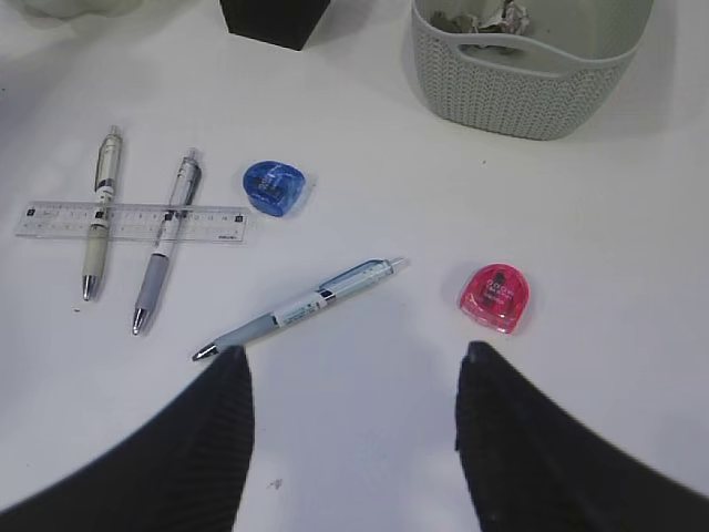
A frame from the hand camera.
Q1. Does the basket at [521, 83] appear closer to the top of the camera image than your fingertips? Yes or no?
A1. yes

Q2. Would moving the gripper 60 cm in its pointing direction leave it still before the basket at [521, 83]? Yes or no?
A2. no

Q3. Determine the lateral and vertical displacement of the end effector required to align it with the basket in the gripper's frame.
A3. 11.5 cm right; 2.2 cm up

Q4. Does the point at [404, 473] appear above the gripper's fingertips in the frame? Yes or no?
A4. no

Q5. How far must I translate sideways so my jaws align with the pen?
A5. 3.0 cm left

